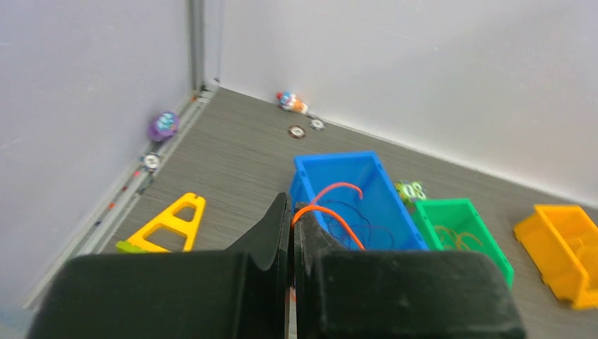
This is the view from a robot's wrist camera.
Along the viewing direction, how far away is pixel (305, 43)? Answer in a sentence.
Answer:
It's roughly 64.1 centimeters from the lens.
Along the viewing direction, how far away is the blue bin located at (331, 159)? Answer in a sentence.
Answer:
It's roughly 50.5 centimeters from the lens.
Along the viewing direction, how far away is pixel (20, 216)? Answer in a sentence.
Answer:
It's roughly 36.9 centimeters from the lens.
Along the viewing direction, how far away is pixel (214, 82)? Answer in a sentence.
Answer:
It's roughly 75.3 centimeters from the lens.
